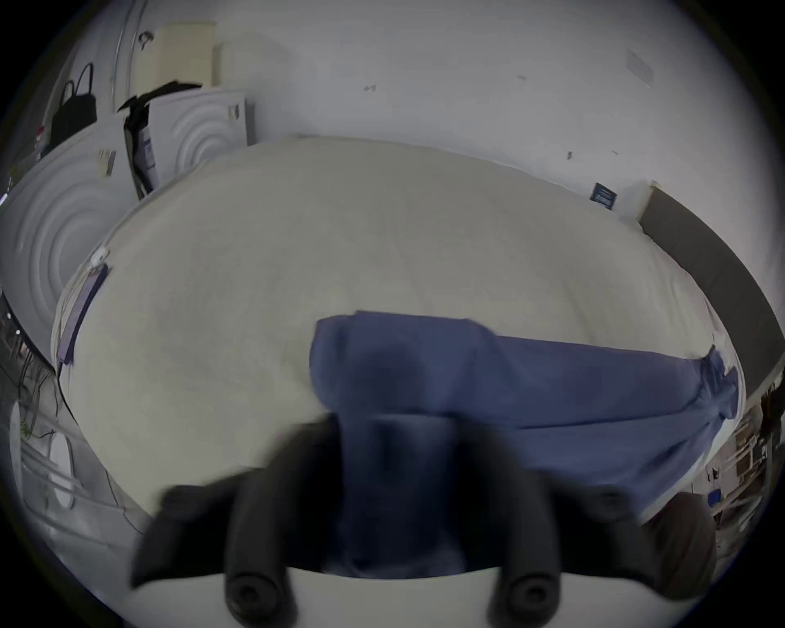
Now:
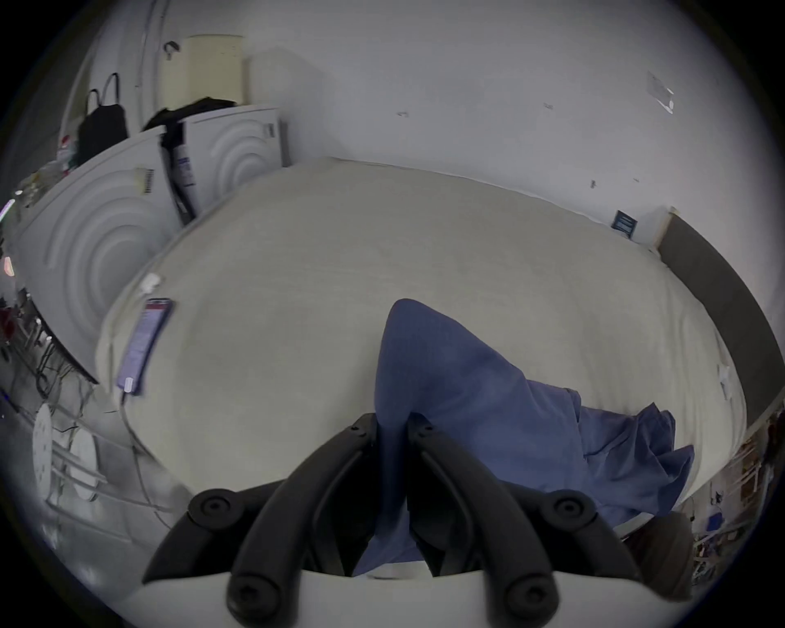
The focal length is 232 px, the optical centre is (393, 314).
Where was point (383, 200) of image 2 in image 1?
[335, 158]
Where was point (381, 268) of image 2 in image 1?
[312, 205]
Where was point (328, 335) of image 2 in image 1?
[232, 268]
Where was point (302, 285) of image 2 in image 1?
[224, 227]
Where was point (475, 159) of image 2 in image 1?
[445, 130]
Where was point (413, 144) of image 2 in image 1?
[380, 118]
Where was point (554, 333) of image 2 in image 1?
[529, 266]
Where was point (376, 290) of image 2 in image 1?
[300, 222]
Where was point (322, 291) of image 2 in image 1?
[241, 229]
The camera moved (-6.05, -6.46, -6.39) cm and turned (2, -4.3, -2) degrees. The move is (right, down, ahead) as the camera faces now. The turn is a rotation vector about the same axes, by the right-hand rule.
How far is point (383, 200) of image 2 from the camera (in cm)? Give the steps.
In image 1: (335, 158)
Lens distortion: too large to triangulate
Estimated depth ≈ 52.9 cm
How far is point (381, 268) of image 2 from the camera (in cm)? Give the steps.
In image 1: (312, 205)
Lens distortion: too large to triangulate
Estimated depth ≈ 33.9 cm
